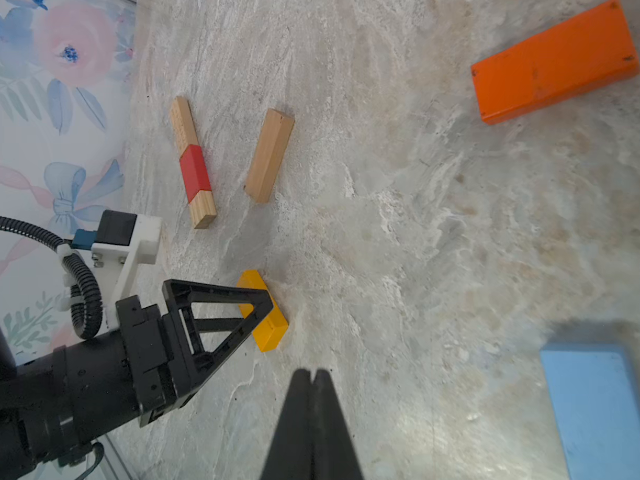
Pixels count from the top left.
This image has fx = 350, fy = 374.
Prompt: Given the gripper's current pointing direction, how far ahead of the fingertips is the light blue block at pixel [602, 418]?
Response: 0.026 m

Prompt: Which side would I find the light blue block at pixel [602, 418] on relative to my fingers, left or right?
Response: Right

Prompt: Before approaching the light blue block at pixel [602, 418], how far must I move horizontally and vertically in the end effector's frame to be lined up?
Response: Right: 0.114 m / down: 0.052 m

